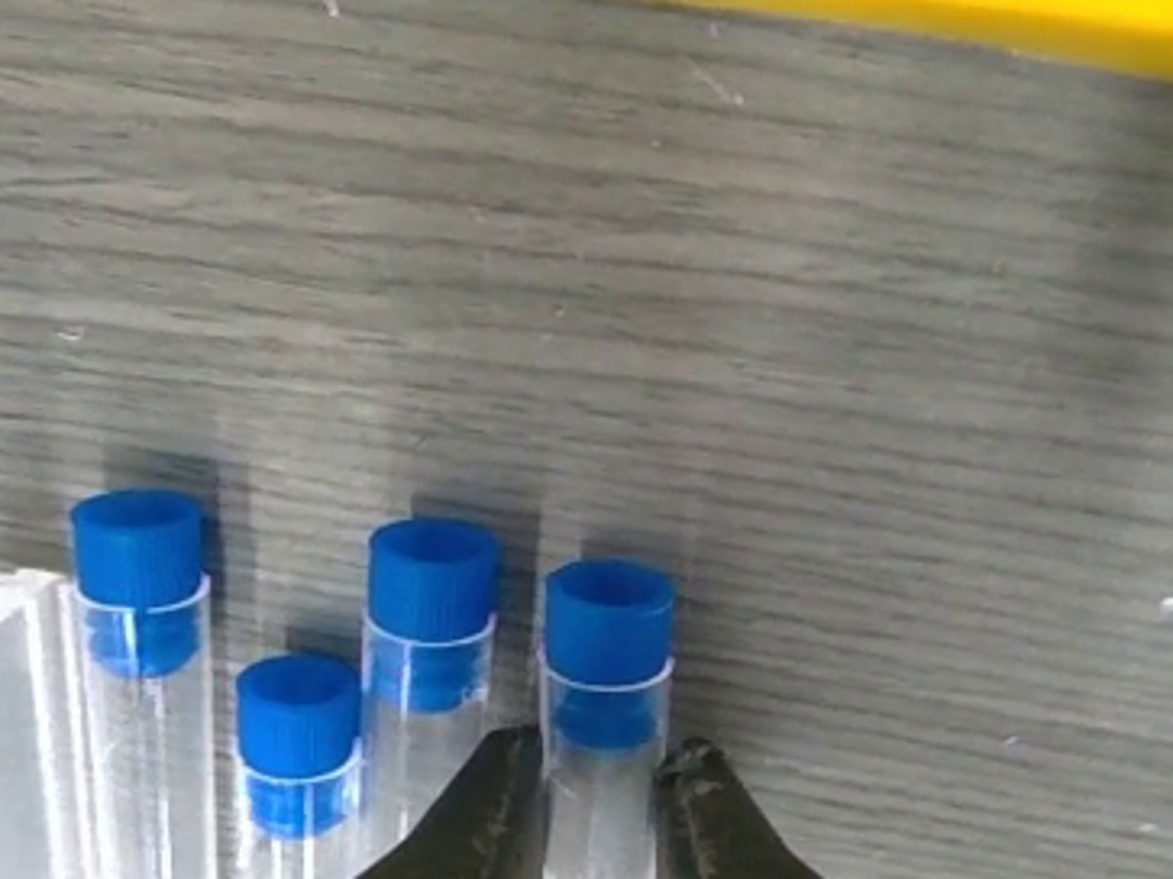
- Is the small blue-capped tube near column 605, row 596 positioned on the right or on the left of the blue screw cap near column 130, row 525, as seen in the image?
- Right.
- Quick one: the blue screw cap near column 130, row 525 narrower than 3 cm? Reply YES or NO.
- YES.
